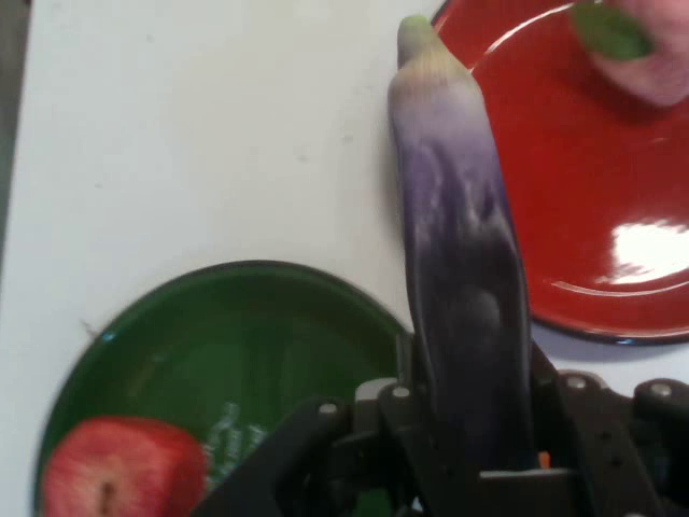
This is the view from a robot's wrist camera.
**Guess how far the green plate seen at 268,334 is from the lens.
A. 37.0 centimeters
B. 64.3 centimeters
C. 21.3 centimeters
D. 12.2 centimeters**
A.

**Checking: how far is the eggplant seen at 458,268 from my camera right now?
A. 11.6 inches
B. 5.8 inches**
B.

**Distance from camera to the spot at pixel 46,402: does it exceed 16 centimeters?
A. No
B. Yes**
B.

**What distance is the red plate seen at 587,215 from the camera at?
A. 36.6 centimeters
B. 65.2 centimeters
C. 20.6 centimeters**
A.

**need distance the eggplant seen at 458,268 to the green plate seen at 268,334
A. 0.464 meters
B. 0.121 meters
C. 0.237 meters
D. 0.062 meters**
C.

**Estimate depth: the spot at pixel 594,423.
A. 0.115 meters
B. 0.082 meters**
A.

